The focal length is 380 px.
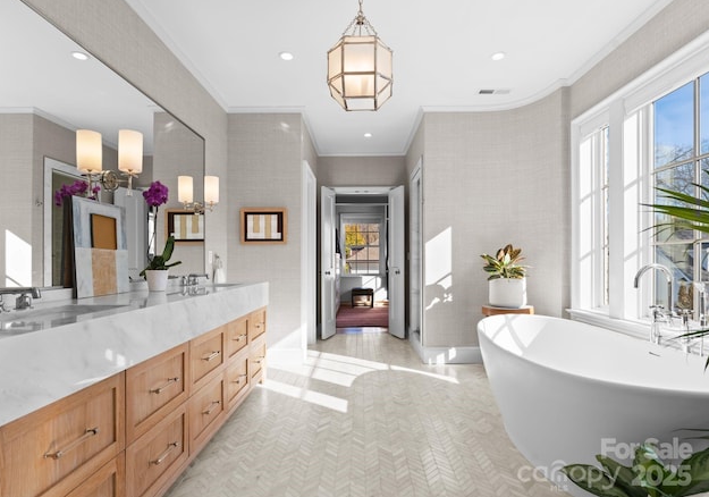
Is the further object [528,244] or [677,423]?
[528,244]

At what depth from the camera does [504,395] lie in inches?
83.6

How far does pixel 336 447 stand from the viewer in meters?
2.30

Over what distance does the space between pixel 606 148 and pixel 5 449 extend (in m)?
3.94

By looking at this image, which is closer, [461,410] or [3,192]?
[3,192]

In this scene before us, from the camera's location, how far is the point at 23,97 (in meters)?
1.61

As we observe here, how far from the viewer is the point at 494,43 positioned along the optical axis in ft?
9.49

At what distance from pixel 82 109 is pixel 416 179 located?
3.47 m

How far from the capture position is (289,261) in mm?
4051

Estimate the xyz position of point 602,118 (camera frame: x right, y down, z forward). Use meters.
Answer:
(1.98, -1.04, 3.07)

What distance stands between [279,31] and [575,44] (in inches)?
86.9

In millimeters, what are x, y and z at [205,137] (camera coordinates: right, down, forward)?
(-1342, -998, 3477)

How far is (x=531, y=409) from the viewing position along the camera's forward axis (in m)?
1.87

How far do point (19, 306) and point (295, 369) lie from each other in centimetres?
261

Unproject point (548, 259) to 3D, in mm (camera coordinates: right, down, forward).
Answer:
(1825, 102, 3612)

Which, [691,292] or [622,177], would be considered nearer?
[691,292]

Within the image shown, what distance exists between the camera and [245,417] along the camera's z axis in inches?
107

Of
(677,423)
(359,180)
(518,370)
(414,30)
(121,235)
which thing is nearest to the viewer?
(677,423)

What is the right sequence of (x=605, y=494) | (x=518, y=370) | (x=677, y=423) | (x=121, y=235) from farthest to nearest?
1. (x=121, y=235)
2. (x=518, y=370)
3. (x=677, y=423)
4. (x=605, y=494)

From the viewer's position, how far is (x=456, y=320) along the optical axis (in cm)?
403

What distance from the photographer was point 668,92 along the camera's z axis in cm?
242

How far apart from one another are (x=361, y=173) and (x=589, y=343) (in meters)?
3.92

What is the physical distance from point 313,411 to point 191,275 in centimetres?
144
